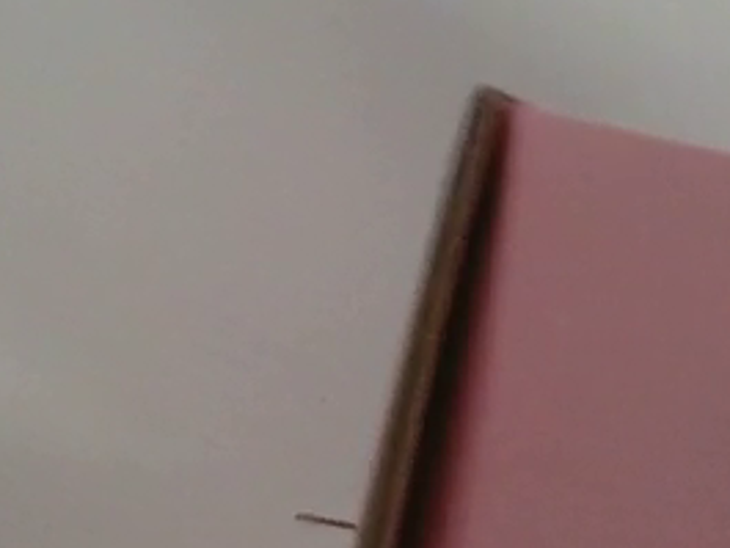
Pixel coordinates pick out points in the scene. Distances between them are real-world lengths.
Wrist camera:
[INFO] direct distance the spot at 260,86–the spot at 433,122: 2 inches
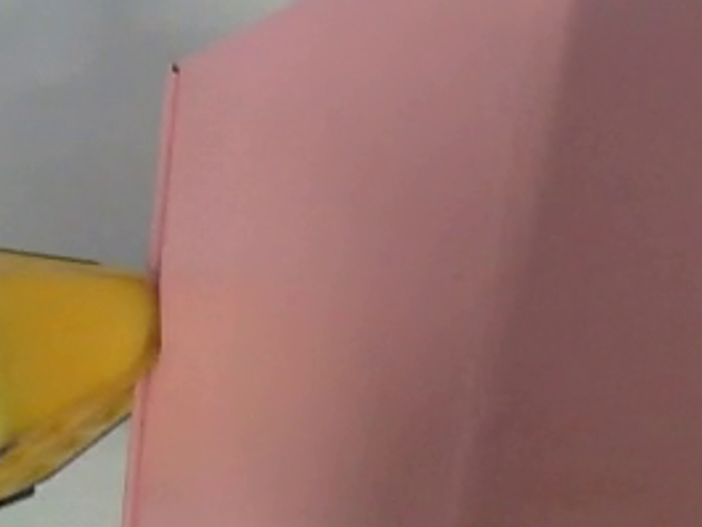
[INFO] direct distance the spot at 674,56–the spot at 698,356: 1 inch
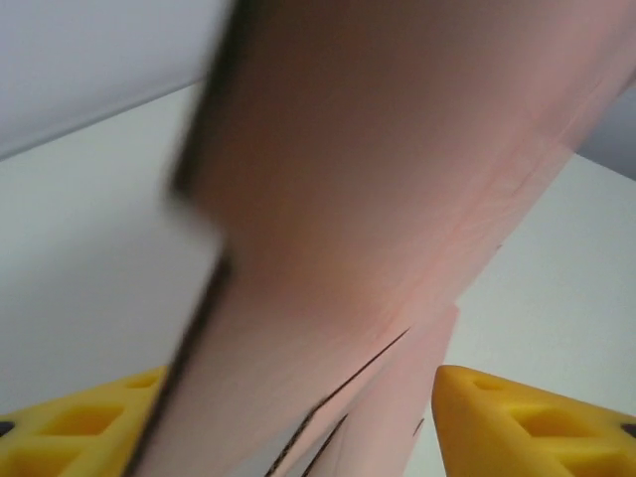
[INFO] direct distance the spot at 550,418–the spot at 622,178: 28 inches
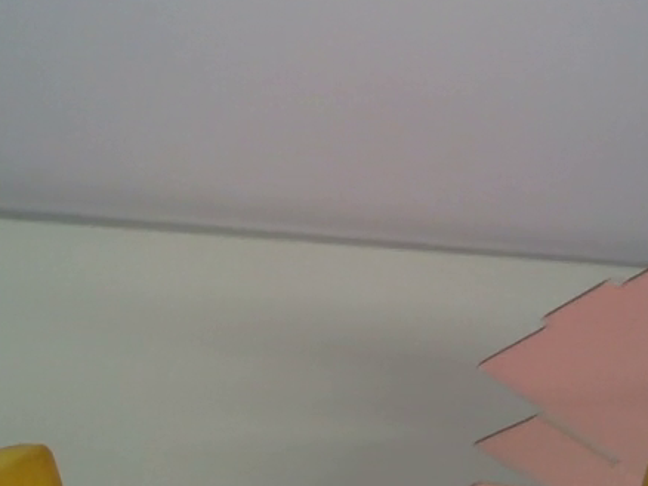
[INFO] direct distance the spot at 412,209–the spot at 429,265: 4 inches
